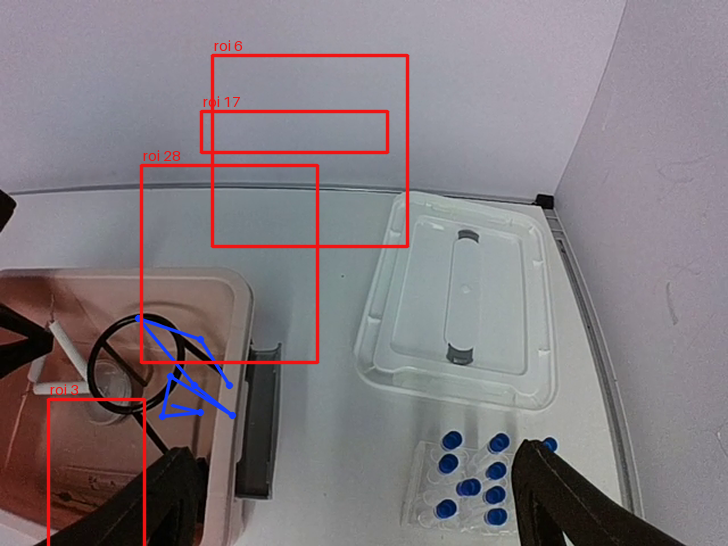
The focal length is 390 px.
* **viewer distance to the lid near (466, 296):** 44.6 centimetres
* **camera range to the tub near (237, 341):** 24.1 centimetres
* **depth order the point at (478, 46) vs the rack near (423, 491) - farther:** the point at (478, 46)
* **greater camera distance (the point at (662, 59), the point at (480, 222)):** the point at (480, 222)
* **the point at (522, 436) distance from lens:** 34.0 centimetres
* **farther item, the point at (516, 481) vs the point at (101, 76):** the point at (101, 76)
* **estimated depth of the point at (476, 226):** 52.1 centimetres
